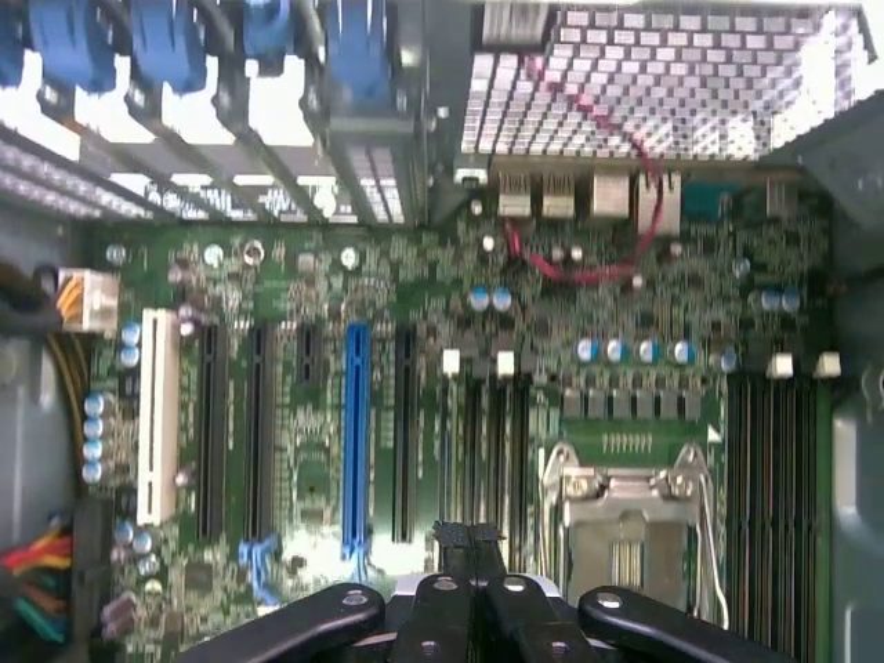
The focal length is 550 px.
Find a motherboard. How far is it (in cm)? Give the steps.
Position in the image: (318, 392)
Edge pixels: (90, 417), (825, 416)
Size in the image = √((825 - 90)² + (417 - 416)²) = 735 px
Physical size ≈ 31.6 cm
Distance from the camera = focal length × physical size / size in the image = 550 × 31.6 / 735 = 23.6 cm
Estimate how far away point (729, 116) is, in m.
0.166
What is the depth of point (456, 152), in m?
0.199
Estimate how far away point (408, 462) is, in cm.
23.4
